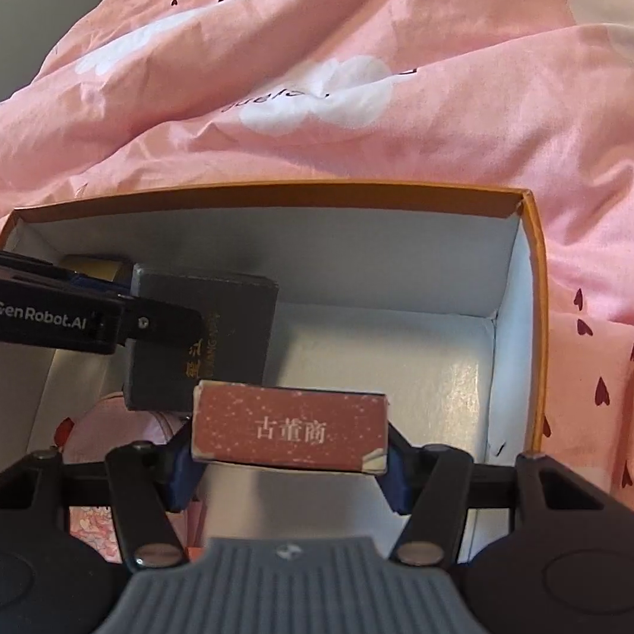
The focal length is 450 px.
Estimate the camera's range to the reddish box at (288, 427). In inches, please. roughly 4.2 in
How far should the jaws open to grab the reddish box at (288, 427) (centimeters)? roughly 2.0 cm
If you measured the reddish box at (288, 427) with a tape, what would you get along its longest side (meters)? roughly 0.048 m
